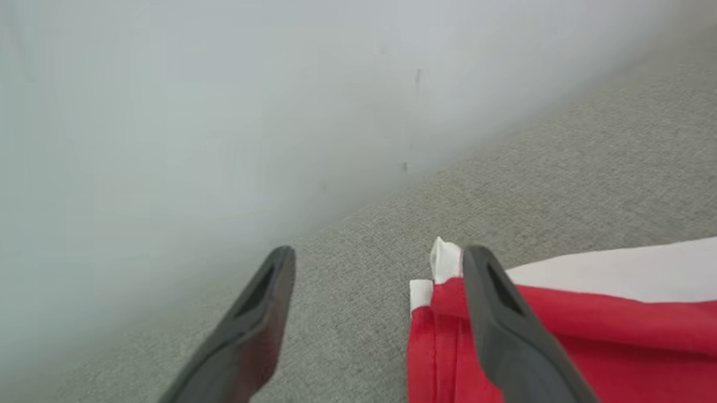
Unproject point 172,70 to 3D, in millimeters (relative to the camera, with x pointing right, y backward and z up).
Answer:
(-118, -274, 83)

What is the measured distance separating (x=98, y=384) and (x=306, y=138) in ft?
0.716

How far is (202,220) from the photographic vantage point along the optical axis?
32.6 centimetres

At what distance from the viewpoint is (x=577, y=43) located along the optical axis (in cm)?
46.6

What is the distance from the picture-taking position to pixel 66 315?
0.980 ft

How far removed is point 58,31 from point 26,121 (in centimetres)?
5.5

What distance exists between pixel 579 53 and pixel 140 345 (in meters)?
0.504

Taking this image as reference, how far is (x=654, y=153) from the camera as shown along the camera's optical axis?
249 millimetres

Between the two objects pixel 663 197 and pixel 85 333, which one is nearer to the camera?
pixel 663 197

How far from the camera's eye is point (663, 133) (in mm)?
267

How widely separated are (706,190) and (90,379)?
315 mm

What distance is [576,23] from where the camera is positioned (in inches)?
17.81

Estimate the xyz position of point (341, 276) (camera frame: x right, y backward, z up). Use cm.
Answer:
(-0.9, -22.1, -4.0)

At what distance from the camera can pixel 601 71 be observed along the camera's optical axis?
502mm

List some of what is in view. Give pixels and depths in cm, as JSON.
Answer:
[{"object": "wall", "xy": [76, 46], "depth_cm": 24.3}]

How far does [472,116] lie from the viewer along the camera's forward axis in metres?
0.430

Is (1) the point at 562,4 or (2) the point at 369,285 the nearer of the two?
(2) the point at 369,285

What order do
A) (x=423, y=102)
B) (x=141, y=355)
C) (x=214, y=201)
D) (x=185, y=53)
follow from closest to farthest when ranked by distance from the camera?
(x=141, y=355) → (x=185, y=53) → (x=214, y=201) → (x=423, y=102)
